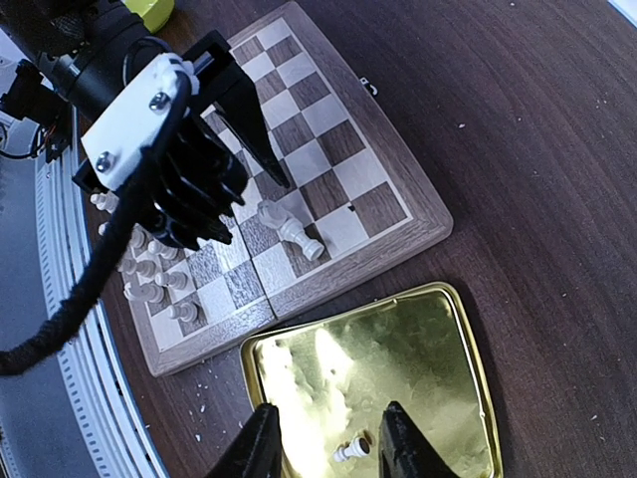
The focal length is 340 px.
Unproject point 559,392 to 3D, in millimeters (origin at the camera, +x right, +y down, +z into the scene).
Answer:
(180, 119, 194)

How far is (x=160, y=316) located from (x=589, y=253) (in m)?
0.364

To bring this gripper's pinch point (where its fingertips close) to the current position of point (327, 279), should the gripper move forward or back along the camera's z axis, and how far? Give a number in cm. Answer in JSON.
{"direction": "forward", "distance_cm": 14.3}

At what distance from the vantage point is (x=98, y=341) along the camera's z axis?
32.2 centimetres

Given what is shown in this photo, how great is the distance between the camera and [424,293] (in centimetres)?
23.9

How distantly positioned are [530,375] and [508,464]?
7.4 centimetres

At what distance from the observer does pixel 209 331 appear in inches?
10.04

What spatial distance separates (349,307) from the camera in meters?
0.255

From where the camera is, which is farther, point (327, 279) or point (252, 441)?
point (327, 279)

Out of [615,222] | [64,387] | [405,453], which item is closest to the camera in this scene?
[405,453]

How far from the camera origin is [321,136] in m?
0.257

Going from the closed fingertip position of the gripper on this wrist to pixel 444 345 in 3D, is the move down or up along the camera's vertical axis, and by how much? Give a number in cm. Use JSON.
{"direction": "down", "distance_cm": 2.4}

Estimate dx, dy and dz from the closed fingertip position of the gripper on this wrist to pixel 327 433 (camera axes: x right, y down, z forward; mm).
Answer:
(2, 101, 144)

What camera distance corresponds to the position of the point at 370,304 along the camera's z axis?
0.238 metres

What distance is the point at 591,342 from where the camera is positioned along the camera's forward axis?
194 millimetres

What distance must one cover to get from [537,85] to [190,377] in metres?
0.418

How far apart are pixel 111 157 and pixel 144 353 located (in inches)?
9.70

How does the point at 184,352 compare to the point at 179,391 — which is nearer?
the point at 184,352

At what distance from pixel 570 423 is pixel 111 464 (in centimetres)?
47.2

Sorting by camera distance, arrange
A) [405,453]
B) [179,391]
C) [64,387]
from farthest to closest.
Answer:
[64,387], [179,391], [405,453]

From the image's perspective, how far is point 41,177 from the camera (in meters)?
0.427

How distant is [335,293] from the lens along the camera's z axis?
23.5 centimetres

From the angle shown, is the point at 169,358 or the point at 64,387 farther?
the point at 64,387

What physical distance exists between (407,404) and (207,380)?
17.4 cm

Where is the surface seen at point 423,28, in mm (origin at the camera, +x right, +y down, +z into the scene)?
(100, -209, 286)

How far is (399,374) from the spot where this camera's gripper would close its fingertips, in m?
0.157

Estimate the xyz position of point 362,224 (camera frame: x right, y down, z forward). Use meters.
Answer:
(0.027, -0.008, 0.234)
